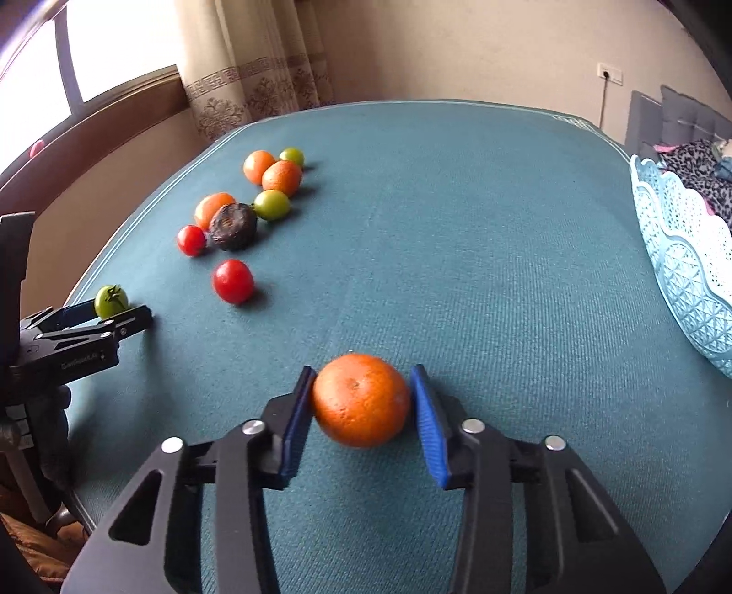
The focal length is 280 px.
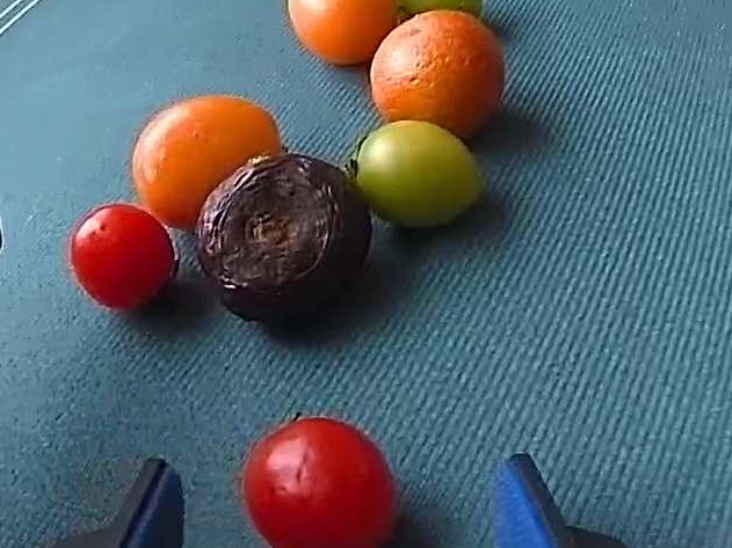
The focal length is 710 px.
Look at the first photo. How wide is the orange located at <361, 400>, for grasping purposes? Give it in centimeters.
The true width of the orange located at <361, 400> is 3.9 centimeters.

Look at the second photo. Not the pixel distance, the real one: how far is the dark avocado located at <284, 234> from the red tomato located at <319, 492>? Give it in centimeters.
The dark avocado located at <284, 234> and the red tomato located at <319, 492> sit about 6.5 centimeters from each other.

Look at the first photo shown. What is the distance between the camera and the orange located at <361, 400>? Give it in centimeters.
The estimated depth of the orange located at <361, 400> from the camera is 9.6 centimeters.

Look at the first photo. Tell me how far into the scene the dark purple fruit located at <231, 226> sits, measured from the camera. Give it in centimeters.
The z-distance from the camera to the dark purple fruit located at <231, 226> is 20.3 centimeters.

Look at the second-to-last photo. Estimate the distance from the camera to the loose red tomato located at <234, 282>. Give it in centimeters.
The camera depth at the loose red tomato located at <234, 282> is 16.2 centimeters.

